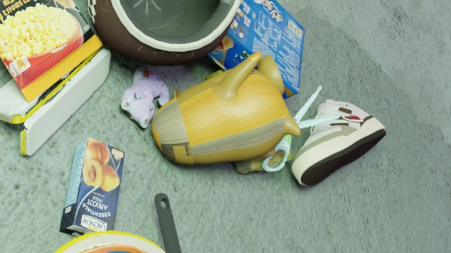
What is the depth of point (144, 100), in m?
0.986
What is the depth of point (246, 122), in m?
1.096
